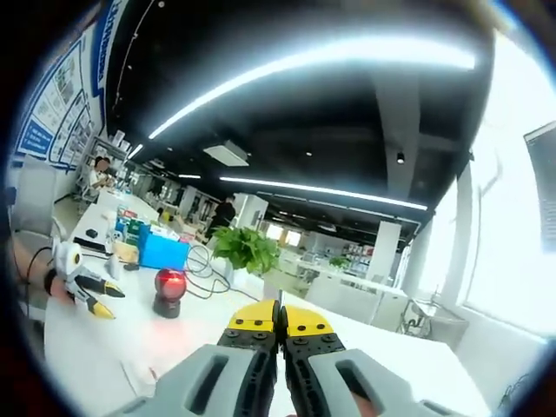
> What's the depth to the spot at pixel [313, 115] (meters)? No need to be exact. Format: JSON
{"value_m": 2.29}
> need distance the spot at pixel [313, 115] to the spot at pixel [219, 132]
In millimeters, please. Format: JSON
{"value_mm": 2067}
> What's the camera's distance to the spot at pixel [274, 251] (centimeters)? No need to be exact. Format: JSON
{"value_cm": 94}
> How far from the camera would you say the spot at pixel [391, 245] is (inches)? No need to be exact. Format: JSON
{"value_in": 177}
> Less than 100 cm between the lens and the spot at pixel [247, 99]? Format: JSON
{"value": false}
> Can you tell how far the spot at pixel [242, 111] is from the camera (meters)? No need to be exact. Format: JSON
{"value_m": 2.58}
